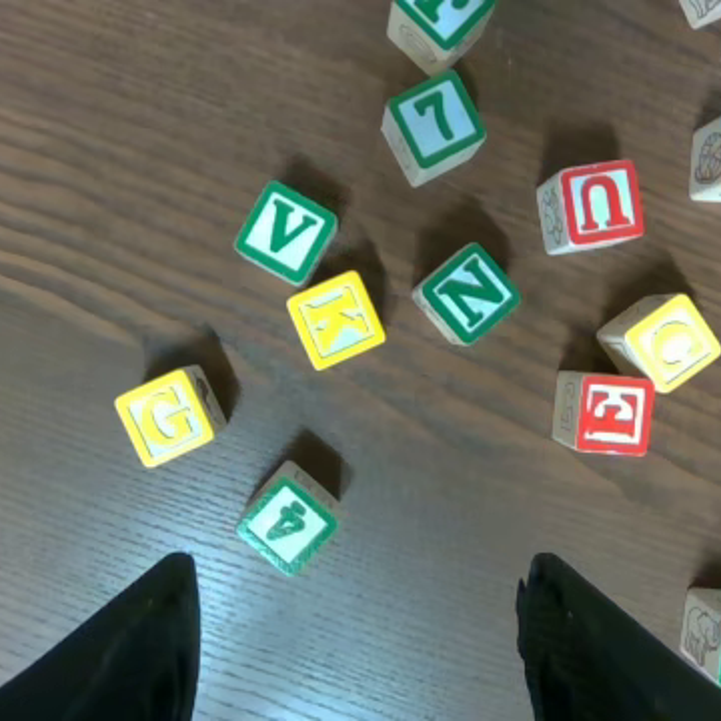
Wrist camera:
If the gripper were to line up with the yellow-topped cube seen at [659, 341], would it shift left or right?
right
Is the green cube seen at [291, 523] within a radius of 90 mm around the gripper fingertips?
no
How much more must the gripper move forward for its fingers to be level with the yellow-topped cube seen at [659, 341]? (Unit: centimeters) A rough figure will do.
around 16 cm
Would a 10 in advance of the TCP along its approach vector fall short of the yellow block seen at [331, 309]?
no
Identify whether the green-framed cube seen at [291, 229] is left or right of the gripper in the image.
left
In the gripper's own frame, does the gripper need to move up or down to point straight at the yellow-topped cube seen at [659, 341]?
down
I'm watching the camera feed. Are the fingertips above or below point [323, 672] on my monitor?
above
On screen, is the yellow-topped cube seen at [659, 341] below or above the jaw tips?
above
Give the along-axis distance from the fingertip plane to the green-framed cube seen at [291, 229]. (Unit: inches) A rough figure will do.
around 7 in
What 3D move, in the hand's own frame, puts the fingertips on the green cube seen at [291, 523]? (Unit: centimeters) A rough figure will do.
2 cm to the left / 10 cm down / 13 cm forward
